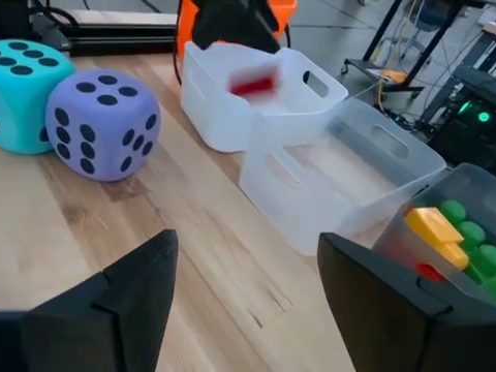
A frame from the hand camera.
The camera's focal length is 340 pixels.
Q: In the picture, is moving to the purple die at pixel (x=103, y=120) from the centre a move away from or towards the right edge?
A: away from
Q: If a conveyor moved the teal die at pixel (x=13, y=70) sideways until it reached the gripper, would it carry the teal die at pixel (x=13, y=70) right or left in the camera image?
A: right
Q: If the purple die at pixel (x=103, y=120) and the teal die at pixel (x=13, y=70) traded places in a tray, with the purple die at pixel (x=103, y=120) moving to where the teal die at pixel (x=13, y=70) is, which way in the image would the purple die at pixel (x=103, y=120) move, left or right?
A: left
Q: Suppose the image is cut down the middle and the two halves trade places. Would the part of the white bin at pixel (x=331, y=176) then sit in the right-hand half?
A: no
